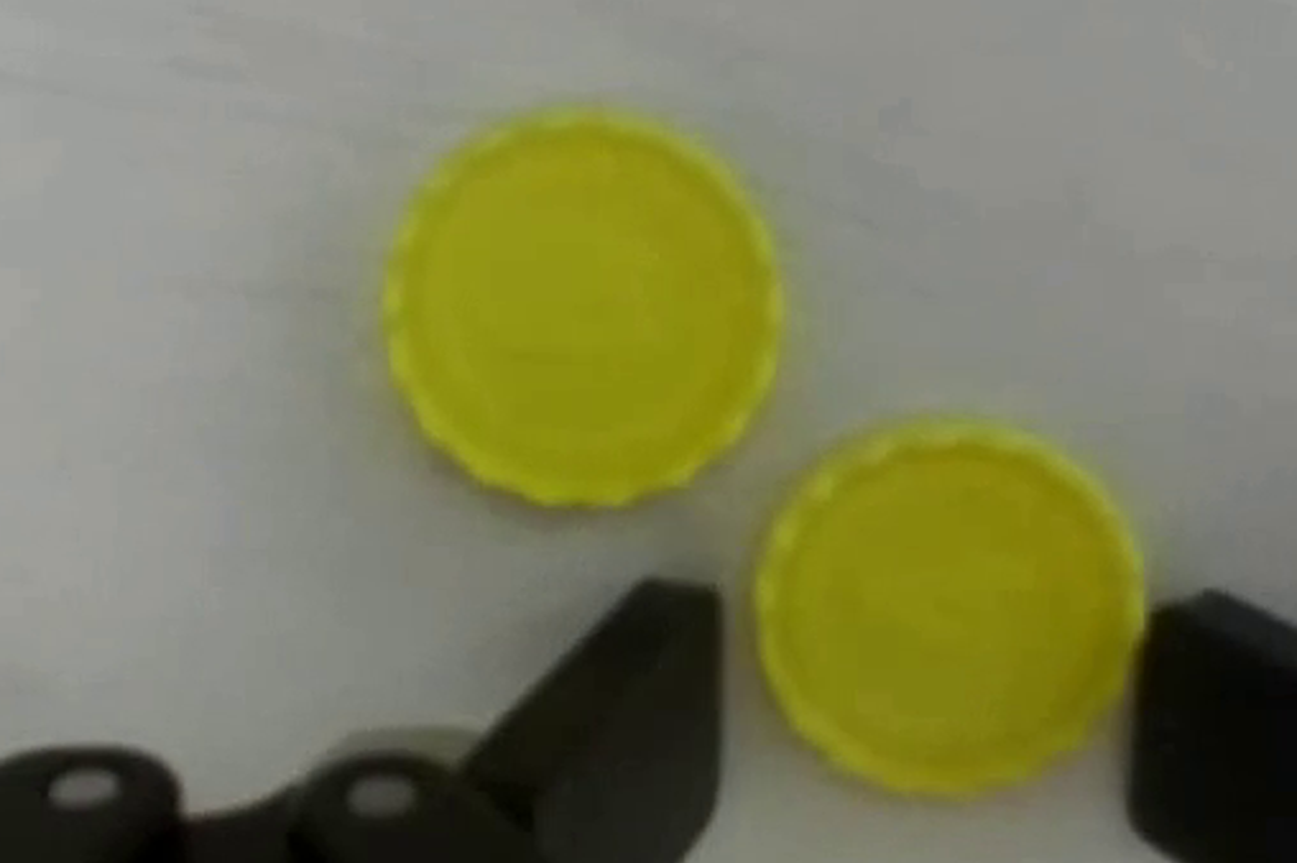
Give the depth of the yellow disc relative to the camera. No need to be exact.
0.15 m

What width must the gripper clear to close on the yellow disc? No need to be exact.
0.03 m

